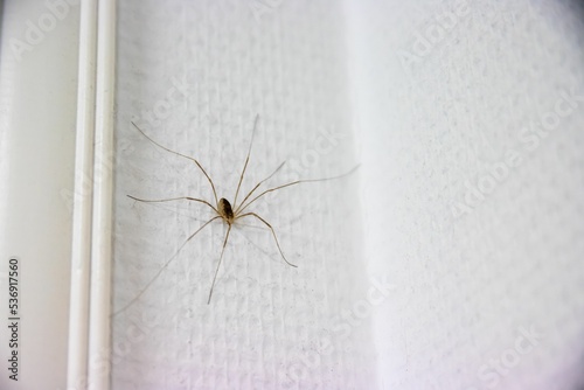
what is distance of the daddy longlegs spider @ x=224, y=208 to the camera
Approx. 20.8 cm.

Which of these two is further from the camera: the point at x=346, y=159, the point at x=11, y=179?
The point at x=346, y=159.

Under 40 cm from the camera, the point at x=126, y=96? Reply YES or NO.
YES.

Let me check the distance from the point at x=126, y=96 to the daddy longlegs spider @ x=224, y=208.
Approx. 3.8 cm.

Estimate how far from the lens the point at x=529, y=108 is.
Approx. 19.8 cm.

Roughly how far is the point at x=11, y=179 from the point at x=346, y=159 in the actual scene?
Approx. 9.5 cm.

